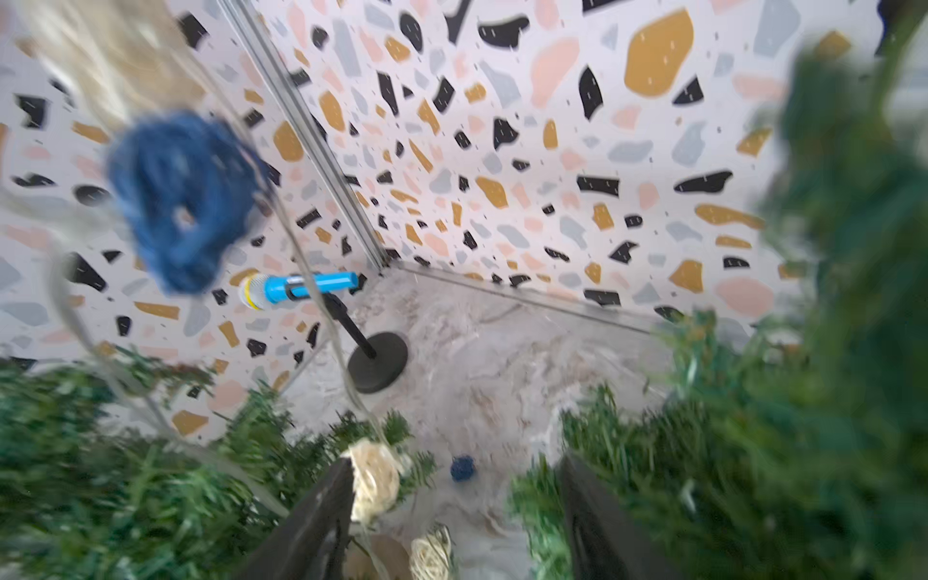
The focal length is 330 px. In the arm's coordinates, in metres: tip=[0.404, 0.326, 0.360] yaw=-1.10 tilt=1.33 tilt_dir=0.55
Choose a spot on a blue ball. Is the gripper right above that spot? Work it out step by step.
Blue ball: at (462, 464)
Where the gripper would land: below the picture
Error right in the picture: about -0.094 m
Error up in the picture: about 0.139 m
Picture right, in the arm's axes = (cos(yaw), sin(yaw)) = (cos(-1.10), sin(-1.10)) = (0.454, -0.891)
Picture up, in the arm's axes = (-sin(yaw), cos(yaw)) = (0.891, 0.454)
Move = error right * picture right + error up * picture up = -0.094 * (0.454, -0.891) + 0.139 * (0.891, 0.454) = (0.081, 0.147) m
New position = tip + move = (0.404, 0.326) + (0.081, 0.147) = (0.485, 0.473) m
Length of the move = sqrt(0.081^2 + 0.147^2) = 0.168 m
Lined up (within 0.02 m)? 0.168 >= 0.02, so no
